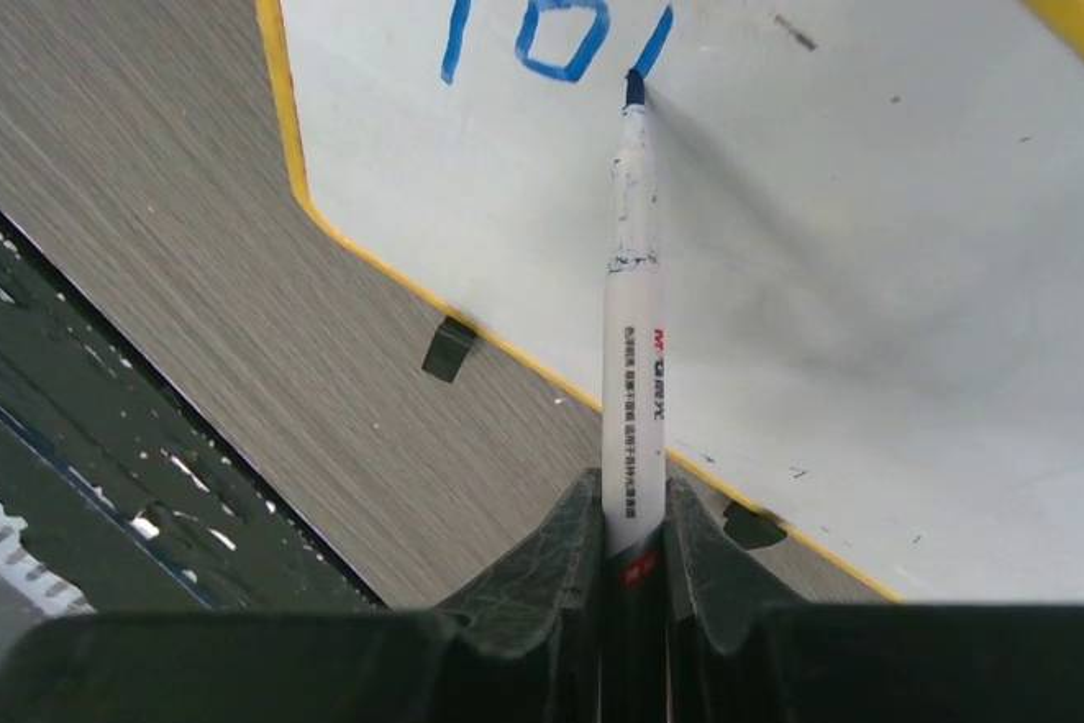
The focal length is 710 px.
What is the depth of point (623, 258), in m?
0.117
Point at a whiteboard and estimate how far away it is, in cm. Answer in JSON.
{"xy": [1012, 353], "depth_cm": 13.5}
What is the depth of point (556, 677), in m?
0.062
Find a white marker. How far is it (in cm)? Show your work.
Location: (630, 450)
Edge pixels: (633, 72), (633, 545)
Size in pixels = 545 − 72 = 473 px
True size ≈ 7.9 cm
Depth = focal length × true size ÷ size in pixels = 710 × 7.9 ÷ 473 = 11.9 cm
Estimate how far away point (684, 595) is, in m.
0.083
